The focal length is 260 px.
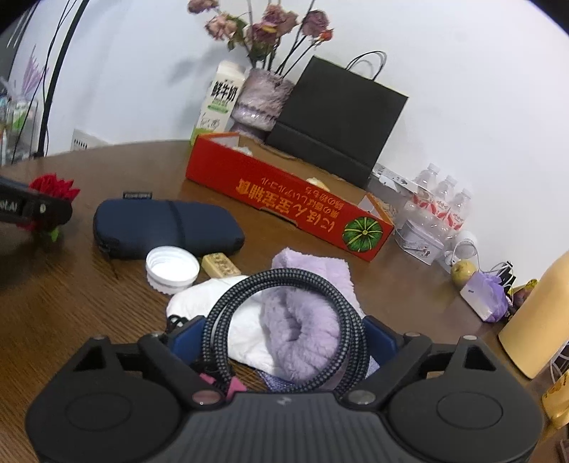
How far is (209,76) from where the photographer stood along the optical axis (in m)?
0.65

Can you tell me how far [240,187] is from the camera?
14.58 inches

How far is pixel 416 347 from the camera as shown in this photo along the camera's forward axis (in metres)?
0.08

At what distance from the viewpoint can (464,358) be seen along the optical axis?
0.215ft

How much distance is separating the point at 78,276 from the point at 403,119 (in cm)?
73.9

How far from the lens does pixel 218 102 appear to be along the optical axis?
0.53m

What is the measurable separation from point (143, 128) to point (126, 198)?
775mm

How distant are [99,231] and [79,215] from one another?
7.0 centimetres

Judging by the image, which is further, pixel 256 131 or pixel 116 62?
pixel 116 62

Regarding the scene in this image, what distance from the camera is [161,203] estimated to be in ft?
0.72

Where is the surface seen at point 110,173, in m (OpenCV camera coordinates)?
(-0.239, -0.113, 0.290)

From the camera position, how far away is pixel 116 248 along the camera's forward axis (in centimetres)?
16.8

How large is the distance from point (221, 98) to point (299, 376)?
24.24 inches

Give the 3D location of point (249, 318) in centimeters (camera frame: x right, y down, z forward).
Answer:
(-2.3, 4.0, 16.9)

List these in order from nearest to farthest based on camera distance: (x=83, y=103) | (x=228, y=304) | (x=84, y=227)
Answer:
(x=228, y=304), (x=84, y=227), (x=83, y=103)

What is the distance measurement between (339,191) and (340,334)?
495 mm

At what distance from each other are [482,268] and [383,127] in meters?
0.54

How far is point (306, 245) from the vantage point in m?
0.35

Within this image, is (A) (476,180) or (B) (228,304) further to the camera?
(A) (476,180)

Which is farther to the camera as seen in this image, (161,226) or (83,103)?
(83,103)

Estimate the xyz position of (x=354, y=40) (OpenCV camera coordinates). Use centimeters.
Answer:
(18.9, -59.0, 52.0)

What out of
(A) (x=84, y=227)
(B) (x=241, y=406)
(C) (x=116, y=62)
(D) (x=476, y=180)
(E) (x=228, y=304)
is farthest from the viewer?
(C) (x=116, y=62)

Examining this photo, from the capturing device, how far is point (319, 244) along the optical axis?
1.233ft
